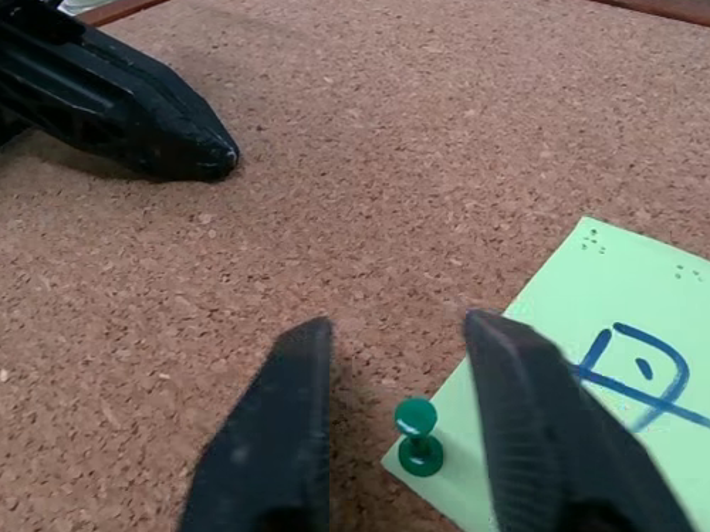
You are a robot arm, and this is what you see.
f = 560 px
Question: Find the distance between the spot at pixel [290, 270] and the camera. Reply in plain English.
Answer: The estimated depth of the spot at pixel [290, 270] from the camera is 5.1 in.

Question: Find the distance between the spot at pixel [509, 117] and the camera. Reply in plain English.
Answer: The estimated depth of the spot at pixel [509, 117] from the camera is 6.6 in.

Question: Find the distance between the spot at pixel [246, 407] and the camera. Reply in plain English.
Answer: The estimated depth of the spot at pixel [246, 407] from the camera is 2.9 in.

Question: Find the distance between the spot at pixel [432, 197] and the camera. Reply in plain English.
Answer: The estimated depth of the spot at pixel [432, 197] from the camera is 5.6 in.

